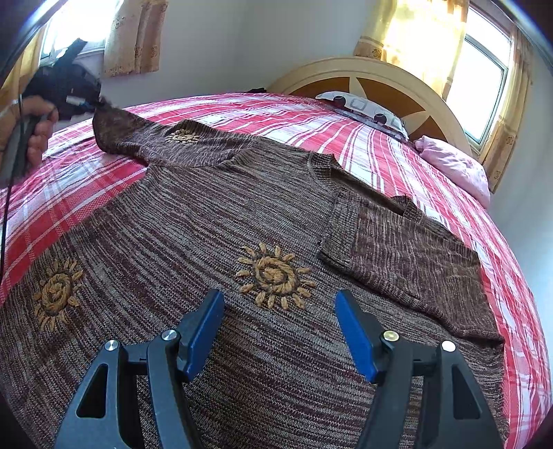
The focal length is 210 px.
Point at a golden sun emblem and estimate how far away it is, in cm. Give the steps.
Position in the image: (277, 278)
Edges: (239, 270), (315, 284)
Apparent size = √((315 - 239)² + (284 - 270)²) = 77 px
True size ≈ 5.6 cm
Depth = focal length × true size / apparent size = 210 × 5.6 / 77 = 15.3 cm
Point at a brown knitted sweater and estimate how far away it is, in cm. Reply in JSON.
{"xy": [265, 222], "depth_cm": 18.7}
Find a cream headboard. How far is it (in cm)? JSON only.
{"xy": [386, 85], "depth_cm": 114.5}
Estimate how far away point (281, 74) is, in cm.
147.0
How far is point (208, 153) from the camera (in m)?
0.26
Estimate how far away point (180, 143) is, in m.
0.28
